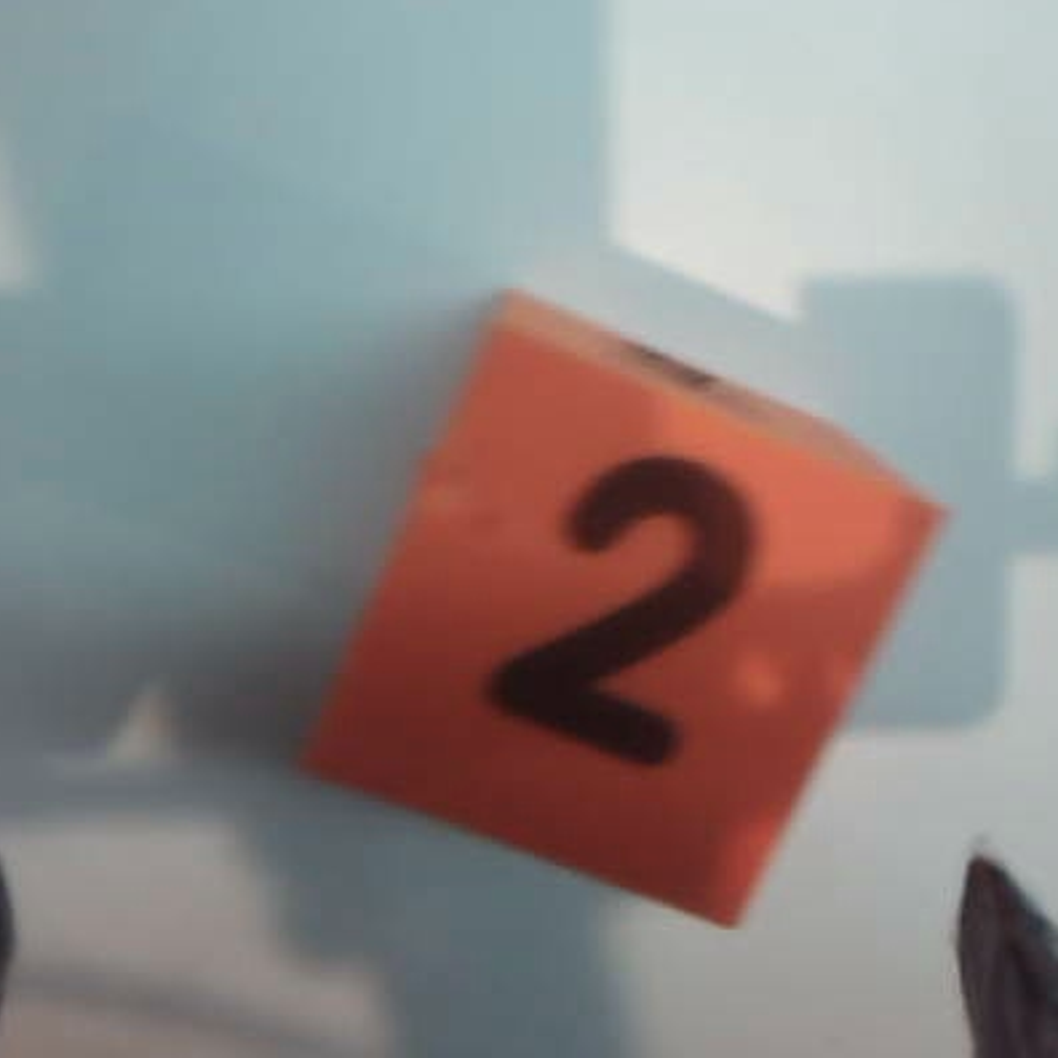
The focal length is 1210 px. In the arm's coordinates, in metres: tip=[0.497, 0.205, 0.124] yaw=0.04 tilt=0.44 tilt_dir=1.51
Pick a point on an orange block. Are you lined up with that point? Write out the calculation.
Orange block: at (645, 578)
Where the gripper would land: (496, 741)
Error right in the picture ≈ 0.015 m
Error up in the picture ≈ 0.017 m
Picture right, in the arm's axes = (cos(yaw), sin(yaw)) = (cos(0.04), sin(0.04)) = (0.999, 0.040)
Picture up, in the arm's axes = (-sin(yaw), cos(yaw)) = (-0.040, 0.999)
Move = error right × picture right + error up × picture up = 0.015 × (0.999, 0.040) + 0.017 × (-0.040, 0.999) = (0.014, 0.018) m
Goal = tip + move = (0.497, 0.205) + (0.014, 0.018) = (0.511, 0.223) m
Length of the move = √(0.014² + 0.018²) = 0.023 m
Lined up (within 0.02 m)? 0.023 ≥ 0.02, so no
